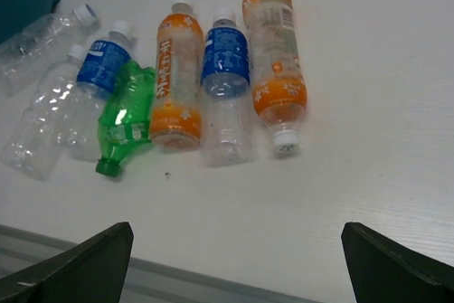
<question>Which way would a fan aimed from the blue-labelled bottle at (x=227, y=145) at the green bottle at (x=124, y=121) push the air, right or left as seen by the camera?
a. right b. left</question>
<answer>b</answer>
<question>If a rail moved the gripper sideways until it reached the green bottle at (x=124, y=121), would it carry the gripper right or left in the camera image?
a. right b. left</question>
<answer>b</answer>
